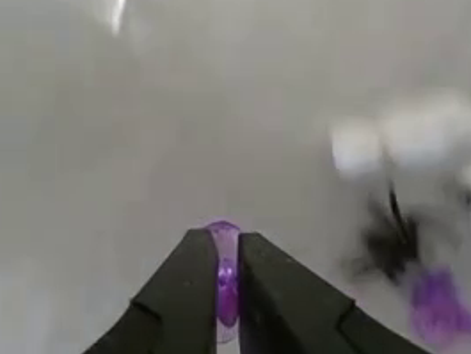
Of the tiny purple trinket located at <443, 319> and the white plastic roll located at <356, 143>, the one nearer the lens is the white plastic roll.
